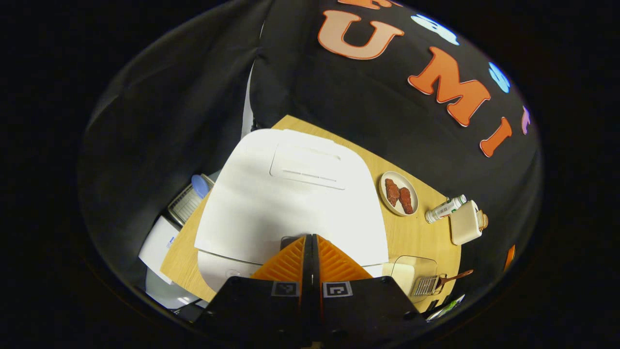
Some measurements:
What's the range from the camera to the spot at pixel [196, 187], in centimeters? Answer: 70.1
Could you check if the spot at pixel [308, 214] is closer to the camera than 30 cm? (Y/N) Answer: Y.
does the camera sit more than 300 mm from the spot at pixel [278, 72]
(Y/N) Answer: Y.
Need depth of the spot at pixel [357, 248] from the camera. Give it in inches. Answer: 6.4
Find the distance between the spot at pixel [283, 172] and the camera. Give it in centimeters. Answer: 21.3
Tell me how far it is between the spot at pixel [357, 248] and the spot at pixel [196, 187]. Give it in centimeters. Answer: 88.5
